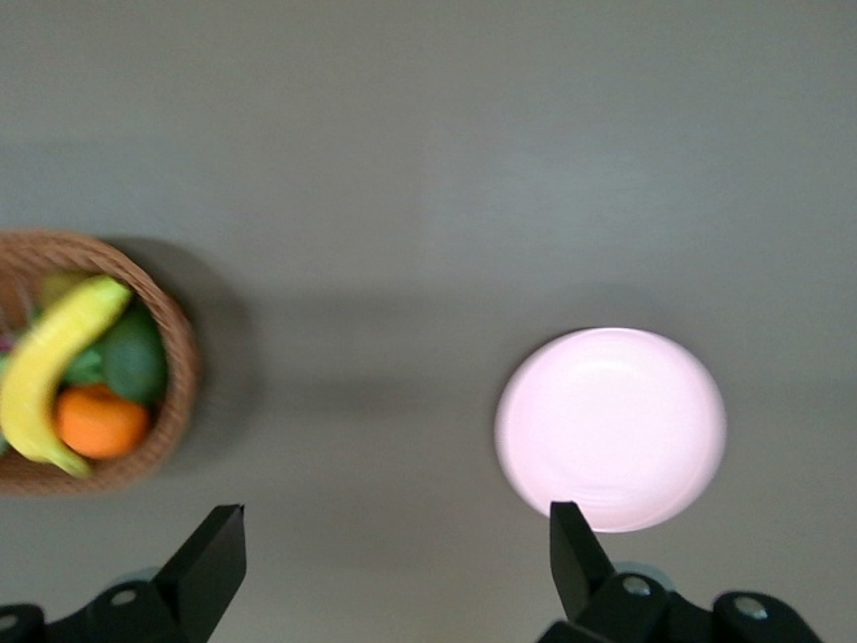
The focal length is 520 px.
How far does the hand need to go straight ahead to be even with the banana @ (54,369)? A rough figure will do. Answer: 11 inches.
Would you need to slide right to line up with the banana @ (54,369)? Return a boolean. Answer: False
